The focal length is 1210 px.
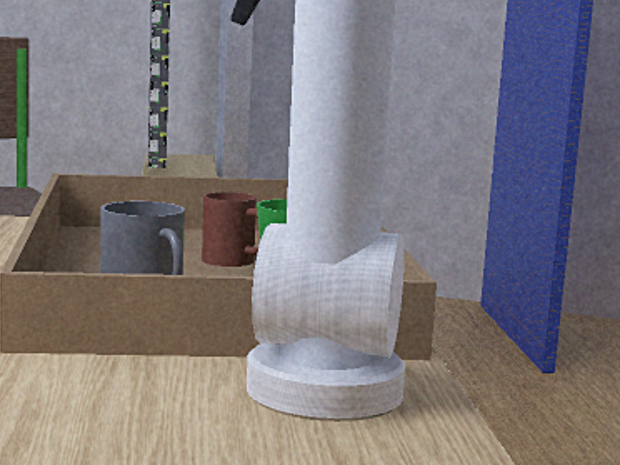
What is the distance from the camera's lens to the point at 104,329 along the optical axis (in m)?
1.10

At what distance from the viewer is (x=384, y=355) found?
0.99 meters

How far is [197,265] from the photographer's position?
146.8cm

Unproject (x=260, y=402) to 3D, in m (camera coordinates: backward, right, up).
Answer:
(-0.985, -0.040, -0.139)

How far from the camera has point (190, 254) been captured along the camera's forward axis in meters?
1.53

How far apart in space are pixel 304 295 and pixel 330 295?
2.1 cm

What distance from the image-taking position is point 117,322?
1099mm

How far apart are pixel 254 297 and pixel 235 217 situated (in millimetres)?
499

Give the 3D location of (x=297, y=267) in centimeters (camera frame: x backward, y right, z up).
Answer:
(-96.6, -1.0, -2.8)

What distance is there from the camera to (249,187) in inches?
66.50

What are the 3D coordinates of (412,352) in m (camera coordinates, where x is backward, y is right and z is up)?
(-1.141, 0.095, -0.112)

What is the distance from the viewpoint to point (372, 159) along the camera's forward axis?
95.7 cm

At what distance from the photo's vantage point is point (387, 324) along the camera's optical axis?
956mm

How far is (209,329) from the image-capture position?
1.11 metres
